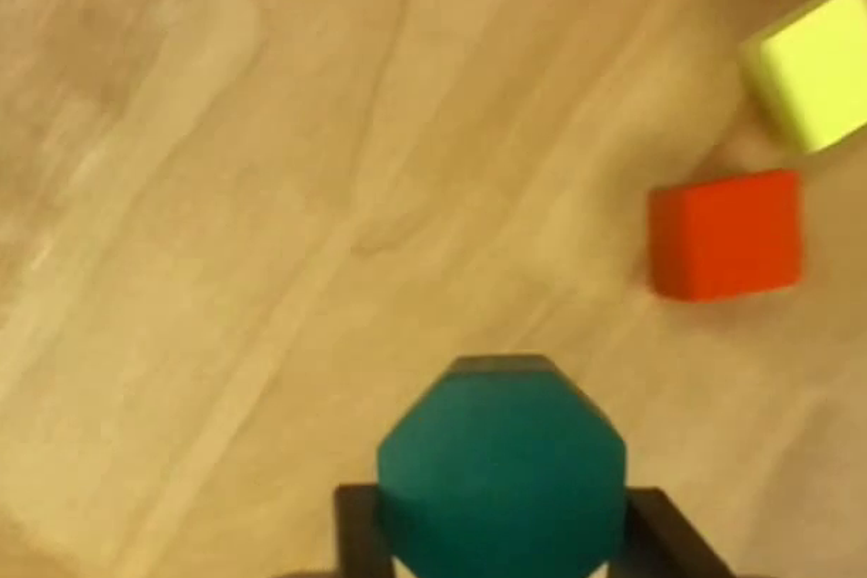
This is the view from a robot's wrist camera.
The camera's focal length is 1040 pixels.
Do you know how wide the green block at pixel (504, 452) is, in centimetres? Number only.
3.7
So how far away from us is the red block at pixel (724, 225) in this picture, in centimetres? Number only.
28.9
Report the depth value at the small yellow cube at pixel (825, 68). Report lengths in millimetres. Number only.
282
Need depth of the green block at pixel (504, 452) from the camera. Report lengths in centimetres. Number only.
15.3
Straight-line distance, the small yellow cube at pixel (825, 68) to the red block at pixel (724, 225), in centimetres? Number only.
4.8
